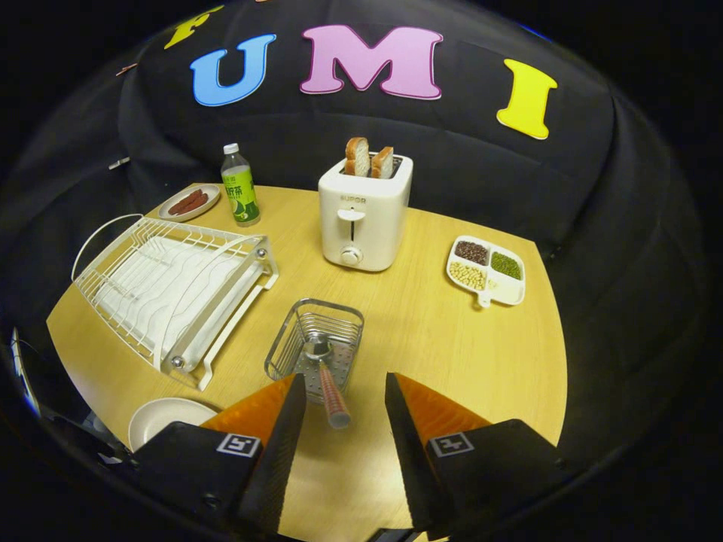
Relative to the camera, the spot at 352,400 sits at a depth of 9.2 inches.
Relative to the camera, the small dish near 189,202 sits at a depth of 21.5 inches.
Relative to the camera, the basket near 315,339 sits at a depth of 10.8 inches.
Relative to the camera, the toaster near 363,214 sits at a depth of 12.1 inches.
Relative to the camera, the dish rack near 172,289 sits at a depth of 13.0 inches.
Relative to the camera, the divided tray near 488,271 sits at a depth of 14.8 inches.
